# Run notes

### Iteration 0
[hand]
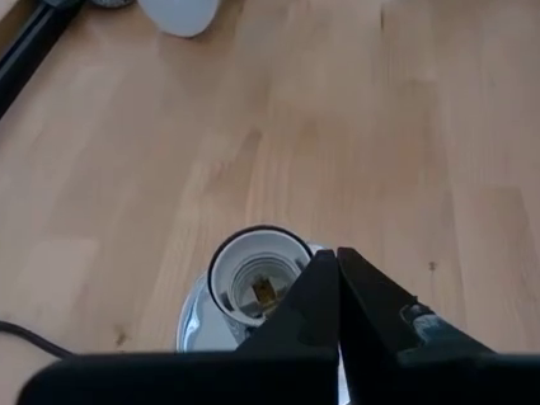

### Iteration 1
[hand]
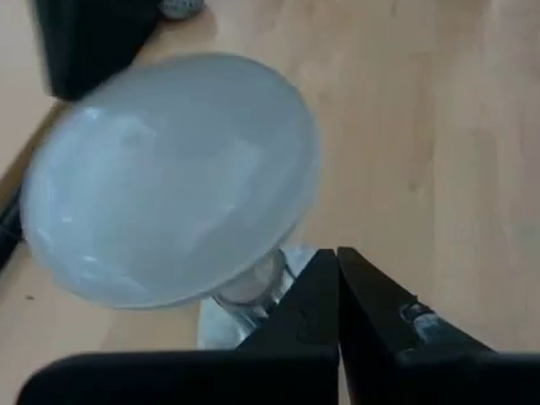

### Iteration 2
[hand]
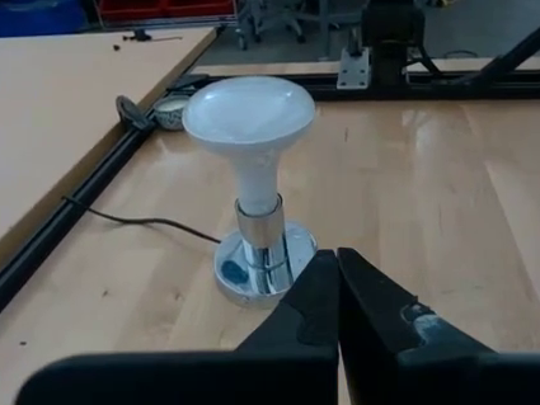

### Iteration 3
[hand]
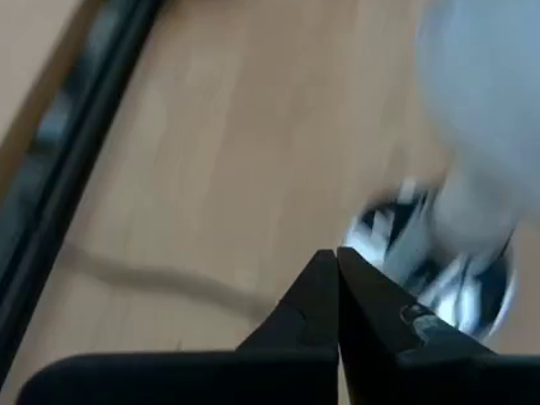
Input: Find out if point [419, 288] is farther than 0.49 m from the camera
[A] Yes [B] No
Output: [B]
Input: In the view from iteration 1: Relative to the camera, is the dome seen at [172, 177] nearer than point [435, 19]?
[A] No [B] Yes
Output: [B]
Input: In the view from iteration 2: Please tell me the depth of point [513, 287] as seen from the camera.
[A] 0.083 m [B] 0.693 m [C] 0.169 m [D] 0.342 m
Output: [D]
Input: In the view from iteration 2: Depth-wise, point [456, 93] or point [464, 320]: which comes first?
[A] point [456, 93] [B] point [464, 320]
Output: [B]
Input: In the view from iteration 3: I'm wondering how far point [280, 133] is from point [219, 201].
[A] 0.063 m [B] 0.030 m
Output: [A]
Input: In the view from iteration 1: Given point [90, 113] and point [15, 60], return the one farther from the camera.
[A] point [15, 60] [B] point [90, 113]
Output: [A]
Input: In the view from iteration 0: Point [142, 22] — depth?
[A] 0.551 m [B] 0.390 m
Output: [B]
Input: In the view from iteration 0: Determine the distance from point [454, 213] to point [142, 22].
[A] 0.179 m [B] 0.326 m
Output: [B]
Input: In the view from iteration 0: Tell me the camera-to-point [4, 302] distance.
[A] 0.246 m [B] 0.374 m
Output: [A]
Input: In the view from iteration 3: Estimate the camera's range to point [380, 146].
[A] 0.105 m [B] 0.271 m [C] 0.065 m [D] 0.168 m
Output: [B]
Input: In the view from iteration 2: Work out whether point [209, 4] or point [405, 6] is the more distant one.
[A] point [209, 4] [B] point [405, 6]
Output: [A]
